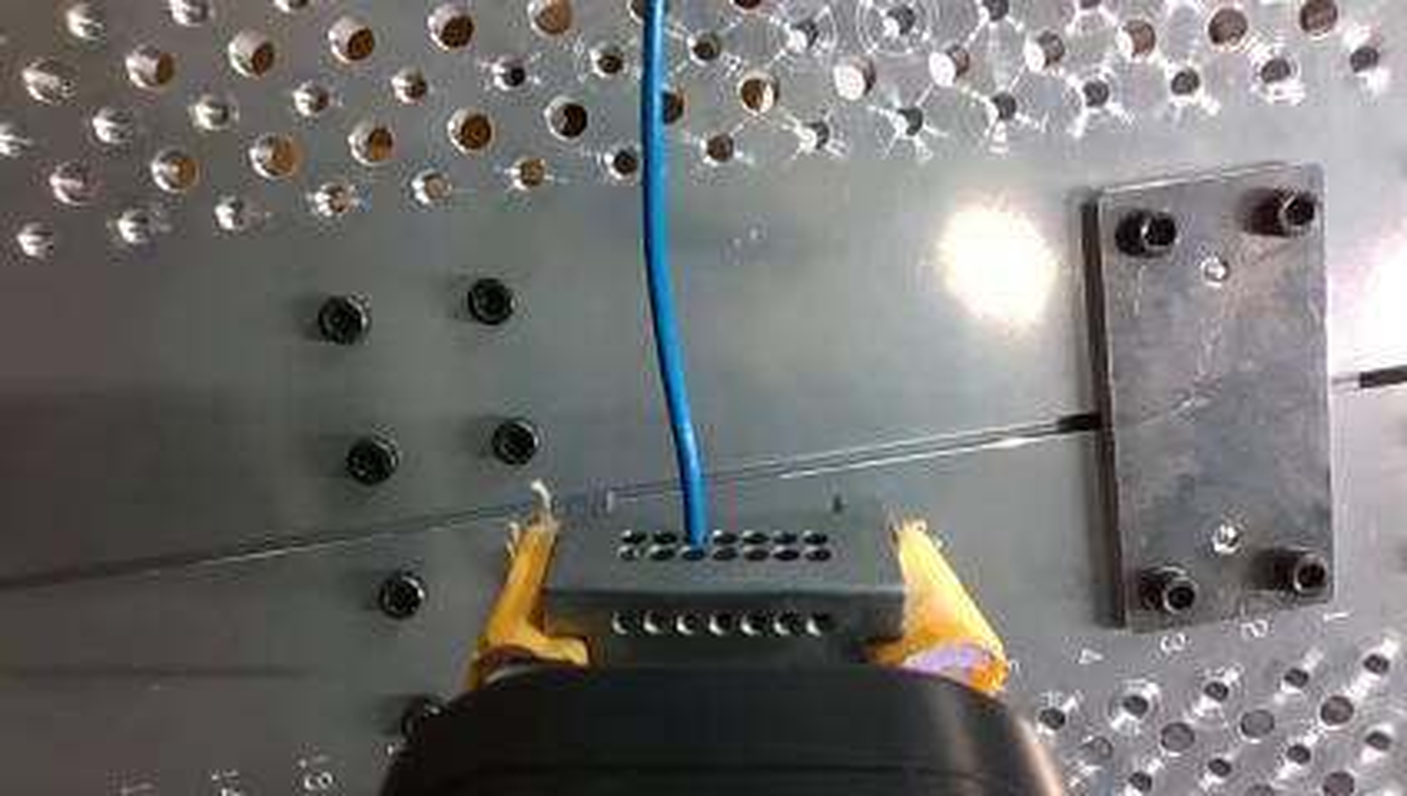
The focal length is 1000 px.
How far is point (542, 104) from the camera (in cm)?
20.5
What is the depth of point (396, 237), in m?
0.208
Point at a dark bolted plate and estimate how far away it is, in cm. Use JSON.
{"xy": [1219, 389], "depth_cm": 22.1}
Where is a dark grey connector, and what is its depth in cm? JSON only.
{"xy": [721, 575], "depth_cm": 11.3}
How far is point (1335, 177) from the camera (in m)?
0.219
